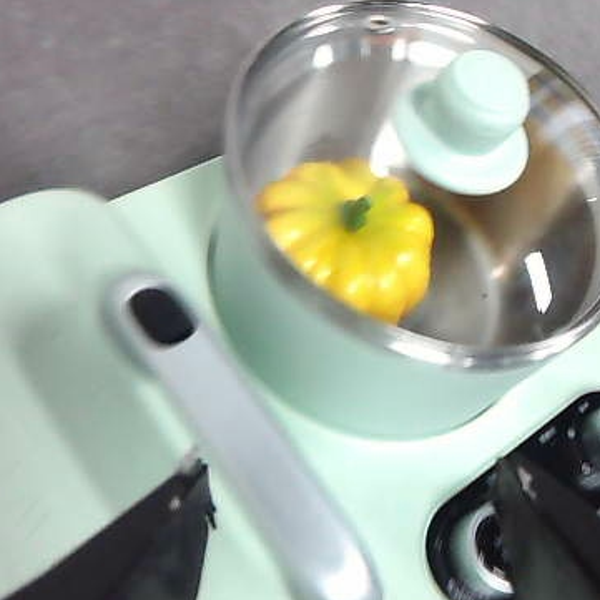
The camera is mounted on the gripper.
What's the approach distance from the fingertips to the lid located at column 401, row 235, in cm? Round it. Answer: 19
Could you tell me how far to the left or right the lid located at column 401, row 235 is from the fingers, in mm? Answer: 17 right
